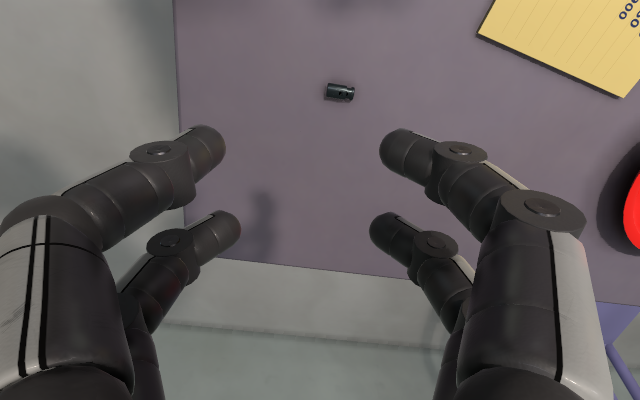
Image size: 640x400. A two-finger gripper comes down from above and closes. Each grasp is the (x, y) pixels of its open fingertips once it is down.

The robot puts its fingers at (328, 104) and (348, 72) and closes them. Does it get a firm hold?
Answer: Yes

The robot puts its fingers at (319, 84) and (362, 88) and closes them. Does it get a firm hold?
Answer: Yes

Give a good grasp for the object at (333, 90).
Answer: [[336, 107], [344, 72]]

